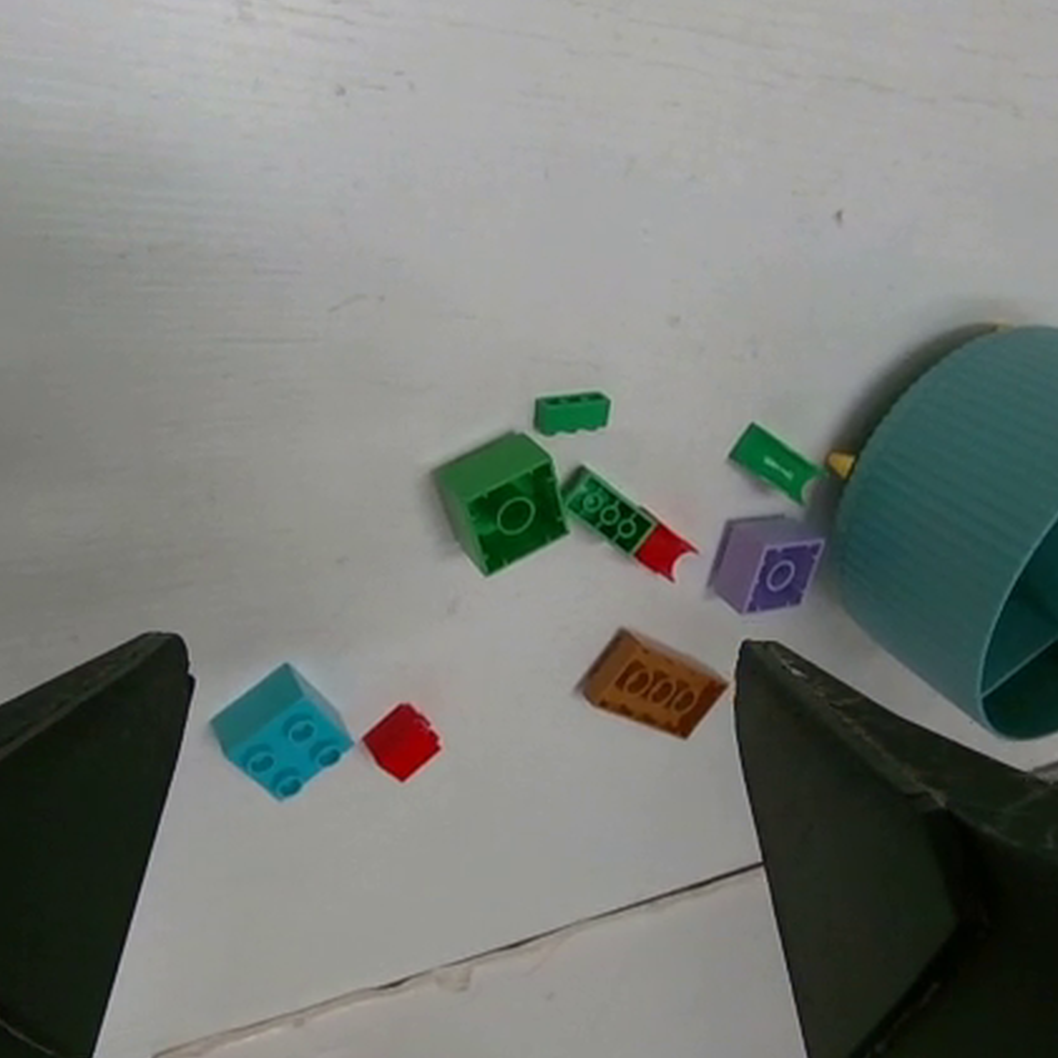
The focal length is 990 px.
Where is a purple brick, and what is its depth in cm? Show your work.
Location: (770, 554)
Edges: (751, 612), (780, 516)
Span in the image = √((780 − 751)² + (612 − 516)²) = 100 px
Physical span ≈ 3.9 cm
Depth = focal length × physical span ÷ span in the image = 990 × 3.9 ÷ 100 = 38.6 cm
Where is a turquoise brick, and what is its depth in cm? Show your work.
Location: (285, 735)
Edges: (239, 768), (325, 699)
Span in the image = √((325 − 239)² + (768 − 699)²) = 110 px
Physical span ≈ 3.4 cm
Depth = focal length × physical span ÷ span in the image = 990 × 3.4 ÷ 110 = 30.6 cm
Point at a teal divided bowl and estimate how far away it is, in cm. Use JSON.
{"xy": [971, 488], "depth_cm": 33.6}
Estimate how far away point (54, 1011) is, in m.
0.107
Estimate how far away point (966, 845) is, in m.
0.076
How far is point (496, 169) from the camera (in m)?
0.272
